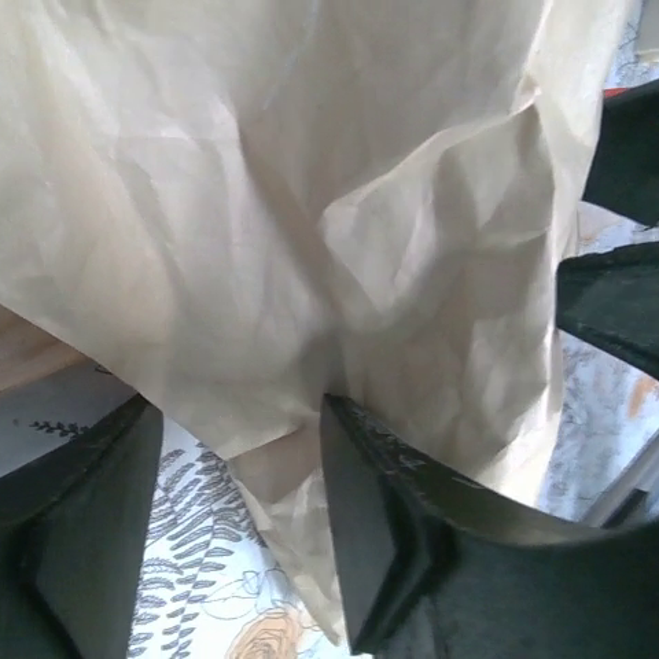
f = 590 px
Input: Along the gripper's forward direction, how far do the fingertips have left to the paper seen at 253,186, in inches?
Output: 0.8 inches
